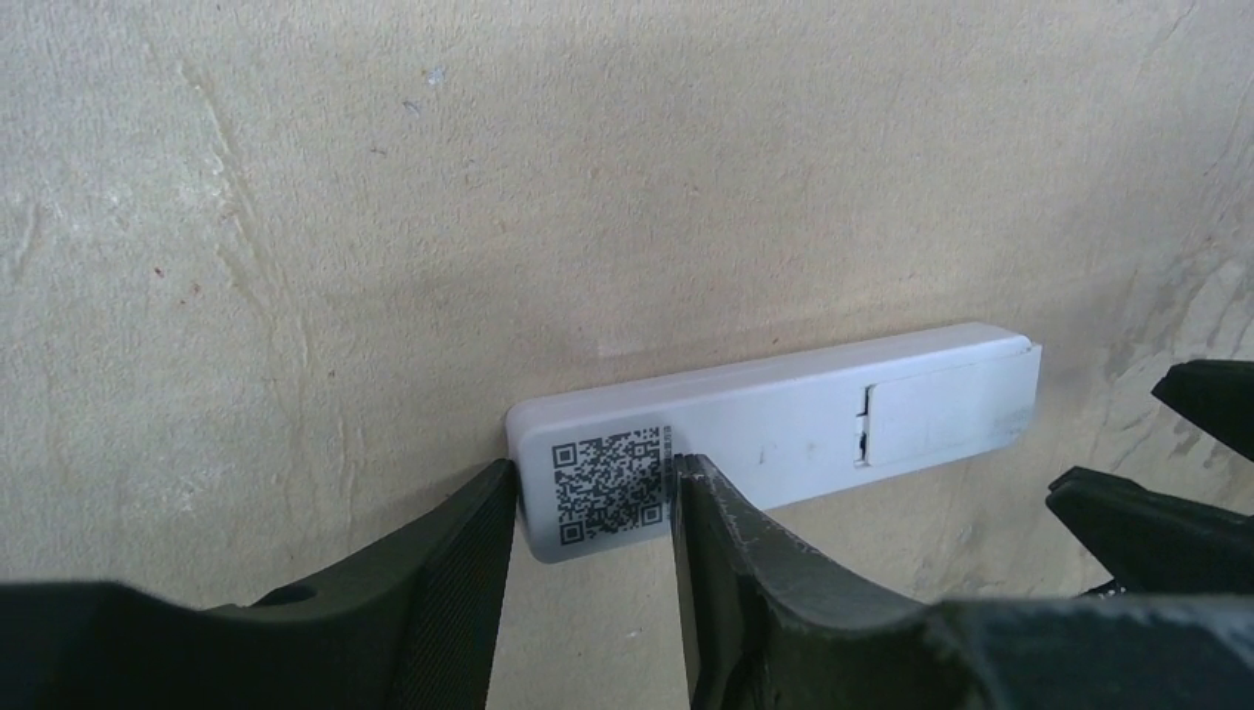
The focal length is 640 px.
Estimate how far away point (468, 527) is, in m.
0.103
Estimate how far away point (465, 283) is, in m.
0.141
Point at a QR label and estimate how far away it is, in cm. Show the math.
Pixel: (611, 466)
Opposite edges: (556, 496), (664, 476)
Size in pixels = sqrt((664 - 556)^2 + (496 - 476)^2) = 110 px
Actual size ≈ 2.5 cm
Depth = focal length * actual size / size in pixels = 640 * 2.5 / 110 = 14.5 cm
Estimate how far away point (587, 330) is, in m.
0.155
